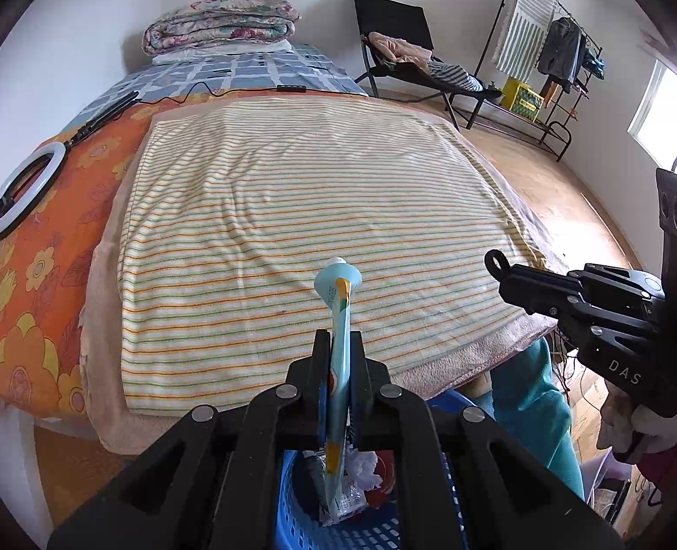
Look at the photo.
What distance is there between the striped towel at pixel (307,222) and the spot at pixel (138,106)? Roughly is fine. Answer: Approximately 567 mm.
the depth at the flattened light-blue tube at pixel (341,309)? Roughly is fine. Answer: Approximately 109 mm.
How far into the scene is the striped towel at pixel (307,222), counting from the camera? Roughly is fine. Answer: Approximately 261 mm.
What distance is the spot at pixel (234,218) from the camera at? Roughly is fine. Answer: Approximately 243 mm.
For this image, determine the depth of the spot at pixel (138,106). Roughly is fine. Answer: Approximately 401 mm.
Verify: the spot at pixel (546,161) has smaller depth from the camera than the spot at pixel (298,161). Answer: No.
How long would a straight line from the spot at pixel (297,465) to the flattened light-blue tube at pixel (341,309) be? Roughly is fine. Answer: Approximately 351 mm.
